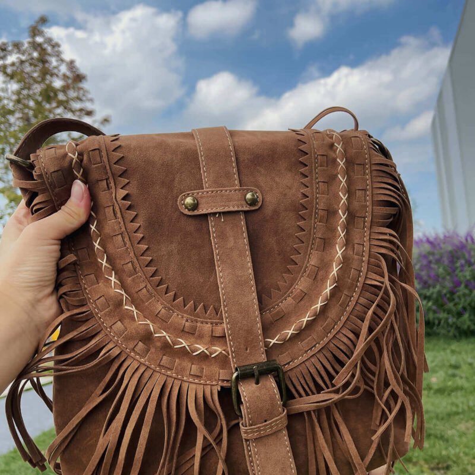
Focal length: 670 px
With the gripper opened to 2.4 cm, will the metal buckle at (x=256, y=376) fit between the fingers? no
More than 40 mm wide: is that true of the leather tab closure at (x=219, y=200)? no
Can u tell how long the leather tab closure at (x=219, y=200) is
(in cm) about 6.3 cm
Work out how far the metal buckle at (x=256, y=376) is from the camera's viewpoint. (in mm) about 477 mm
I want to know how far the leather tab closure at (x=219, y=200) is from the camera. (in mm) about 505 mm
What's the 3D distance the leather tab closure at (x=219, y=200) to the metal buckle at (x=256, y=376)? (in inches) about 5.2 in
